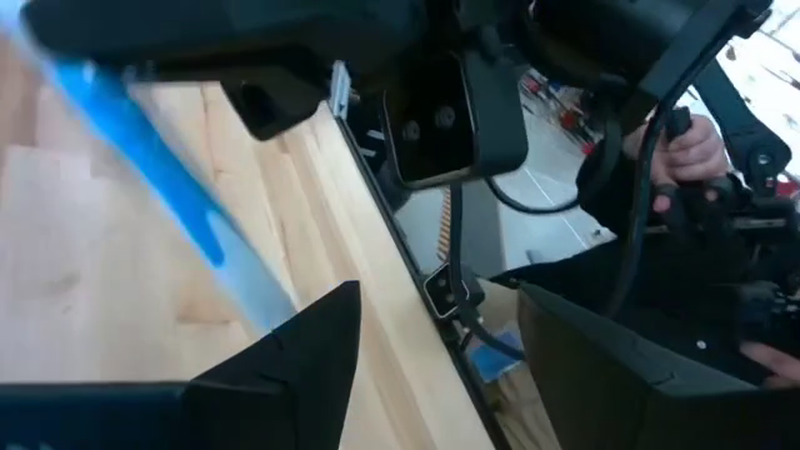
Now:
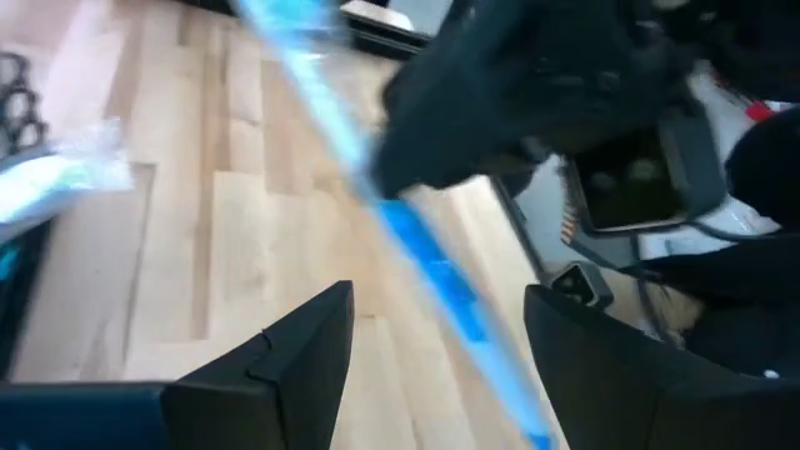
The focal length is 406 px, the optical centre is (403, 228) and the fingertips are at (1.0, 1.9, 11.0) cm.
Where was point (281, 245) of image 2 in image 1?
[105, 241]
